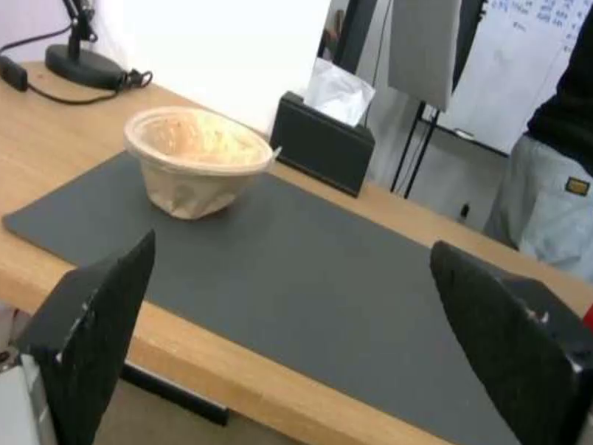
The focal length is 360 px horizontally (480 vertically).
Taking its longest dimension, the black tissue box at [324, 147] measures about 19.3 cm.
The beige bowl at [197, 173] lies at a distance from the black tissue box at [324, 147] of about 40.0 cm.
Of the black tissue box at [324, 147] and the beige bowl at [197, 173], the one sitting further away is the black tissue box.
